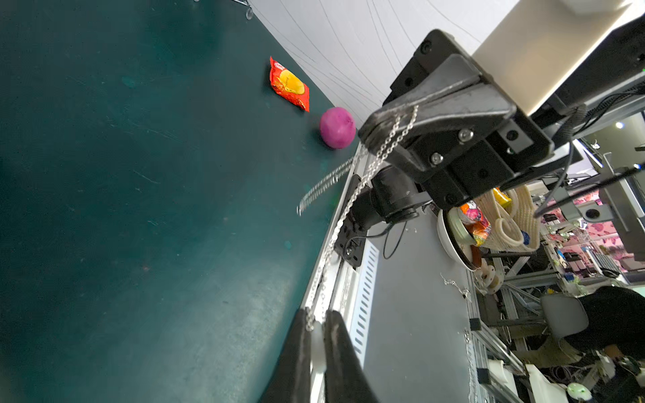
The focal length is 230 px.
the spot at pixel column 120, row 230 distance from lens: 8.5 in
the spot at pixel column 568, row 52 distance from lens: 4.4 in
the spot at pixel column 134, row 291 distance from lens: 8.1 in
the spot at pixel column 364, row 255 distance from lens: 16.9 in
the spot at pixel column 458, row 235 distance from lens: 24.5 in
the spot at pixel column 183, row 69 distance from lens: 13.2 in
